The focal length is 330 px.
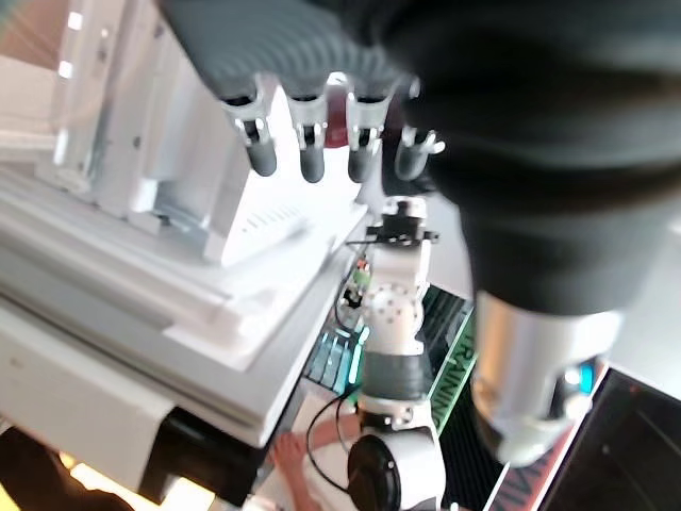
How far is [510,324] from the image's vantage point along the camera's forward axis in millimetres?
82

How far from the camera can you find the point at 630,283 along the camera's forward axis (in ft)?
0.219

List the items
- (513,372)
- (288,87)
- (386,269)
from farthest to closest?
(386,269) → (288,87) → (513,372)

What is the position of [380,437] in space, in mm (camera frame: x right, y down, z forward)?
(33, 162, 334)

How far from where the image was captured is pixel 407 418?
1.123ft

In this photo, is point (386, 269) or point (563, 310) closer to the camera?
point (563, 310)

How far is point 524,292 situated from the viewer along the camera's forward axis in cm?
7.4

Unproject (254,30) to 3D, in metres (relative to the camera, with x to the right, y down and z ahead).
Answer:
(-0.019, -0.050, 0.069)

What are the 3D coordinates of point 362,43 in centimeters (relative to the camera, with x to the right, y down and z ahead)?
(0.3, -4.7, 6.8)

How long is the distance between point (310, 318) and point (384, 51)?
194mm

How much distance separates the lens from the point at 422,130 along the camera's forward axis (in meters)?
0.066

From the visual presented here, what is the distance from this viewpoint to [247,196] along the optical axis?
0.657 ft

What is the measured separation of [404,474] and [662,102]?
0.342 metres

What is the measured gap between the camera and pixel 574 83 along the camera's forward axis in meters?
0.046

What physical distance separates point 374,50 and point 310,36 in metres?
0.013

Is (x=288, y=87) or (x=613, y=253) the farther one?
(x=288, y=87)

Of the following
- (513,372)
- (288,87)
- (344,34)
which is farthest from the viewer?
(288,87)

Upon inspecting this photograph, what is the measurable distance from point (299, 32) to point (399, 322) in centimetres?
27.6

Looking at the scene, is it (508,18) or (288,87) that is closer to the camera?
(508,18)

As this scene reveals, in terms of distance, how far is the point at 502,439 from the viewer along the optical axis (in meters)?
0.104

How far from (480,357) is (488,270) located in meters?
0.032

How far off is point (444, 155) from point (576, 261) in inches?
1.27

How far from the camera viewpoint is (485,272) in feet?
0.256
